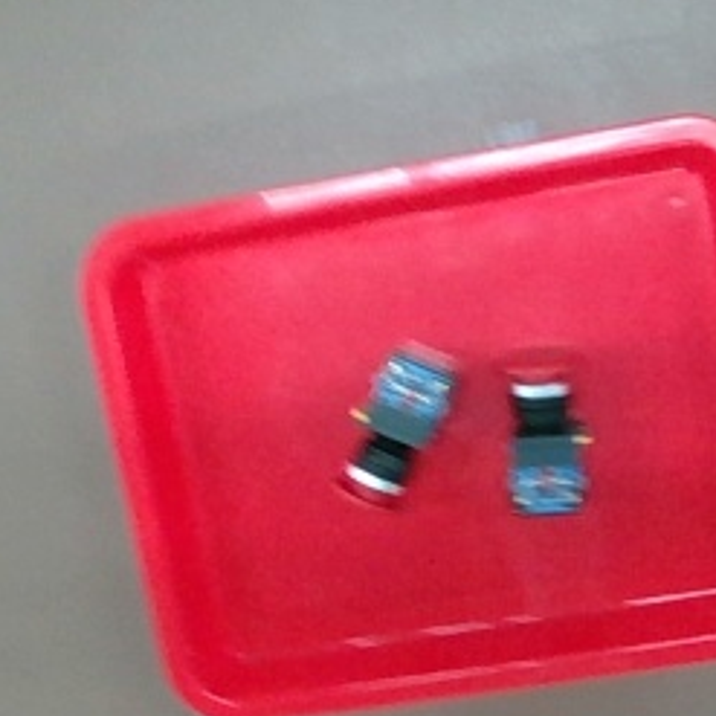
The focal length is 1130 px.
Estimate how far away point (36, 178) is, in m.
0.57
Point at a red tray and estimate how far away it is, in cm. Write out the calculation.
Pixel: (213, 523)
Edge pixels: (414, 167), (495, 692)
Apparent size = √((495 - 414)² + (692 - 167)²) = 531 px
Real size ≈ 26.3 cm
Distance from the camera = focal length × real size / apparent size = 1130 × 26.3 / 531 = 56.0 cm
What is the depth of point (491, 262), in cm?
55.6
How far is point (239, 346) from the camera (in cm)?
57.1
